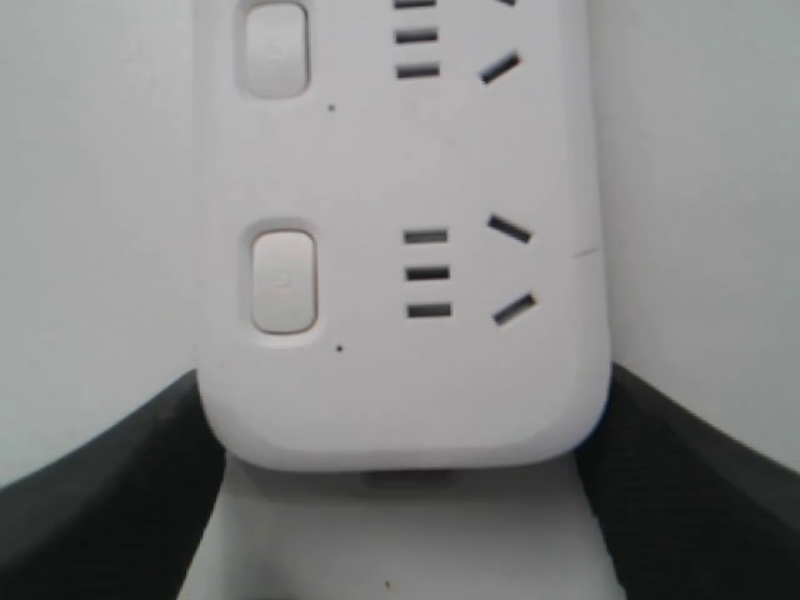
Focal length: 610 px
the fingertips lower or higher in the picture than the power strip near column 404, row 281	lower
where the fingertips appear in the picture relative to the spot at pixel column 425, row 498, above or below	above
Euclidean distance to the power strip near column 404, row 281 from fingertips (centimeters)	3.8
